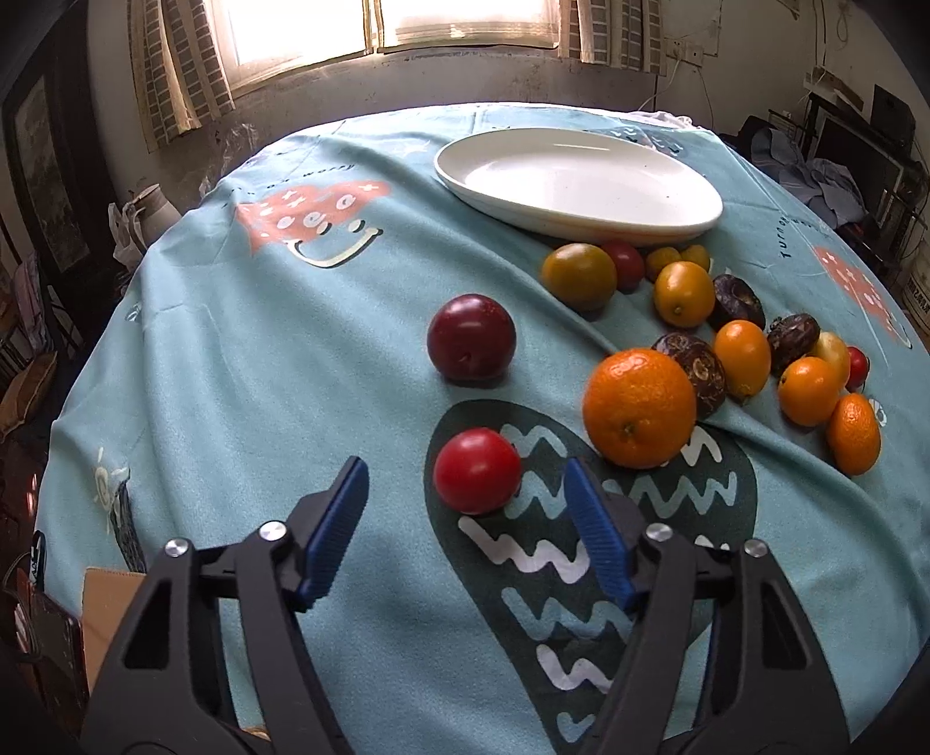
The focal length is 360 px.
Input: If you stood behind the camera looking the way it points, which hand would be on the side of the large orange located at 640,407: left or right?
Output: right
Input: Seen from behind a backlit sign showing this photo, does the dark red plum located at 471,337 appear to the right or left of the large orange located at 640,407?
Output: right
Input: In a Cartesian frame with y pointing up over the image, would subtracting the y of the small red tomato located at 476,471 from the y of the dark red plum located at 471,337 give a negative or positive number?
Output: positive
